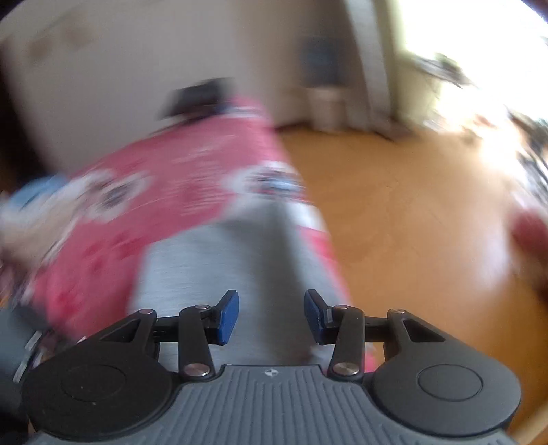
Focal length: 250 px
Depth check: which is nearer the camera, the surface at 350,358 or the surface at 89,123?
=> surface at 350,358
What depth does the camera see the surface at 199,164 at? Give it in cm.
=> 68.8
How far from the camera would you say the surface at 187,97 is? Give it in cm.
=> 98.4
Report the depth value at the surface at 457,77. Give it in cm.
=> 103.1
